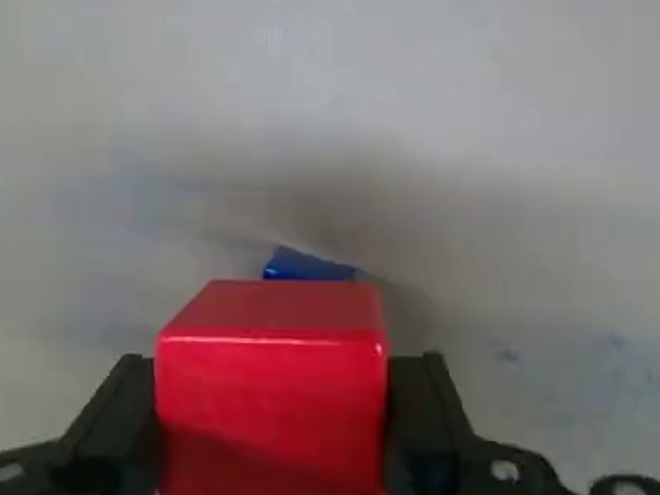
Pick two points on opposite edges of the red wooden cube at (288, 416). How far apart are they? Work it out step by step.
True size ≈ 4.2 cm
Opposite edges: (160, 416), (383, 416)
Size in pixels = 383 - 160 = 223 px
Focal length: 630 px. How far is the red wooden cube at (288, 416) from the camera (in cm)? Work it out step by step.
Distance from the camera = focal length · true size / size in pixels = 630 · 4.2 / 223 = 11.9 cm
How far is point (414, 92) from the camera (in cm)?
23.4
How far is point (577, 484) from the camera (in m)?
0.242
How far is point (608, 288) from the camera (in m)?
0.236
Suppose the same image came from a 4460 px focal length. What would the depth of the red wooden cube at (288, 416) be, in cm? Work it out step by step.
Distance from the camera = focal length · true size / size in pixels = 4460 · 4.2 / 223 = 84.0 cm
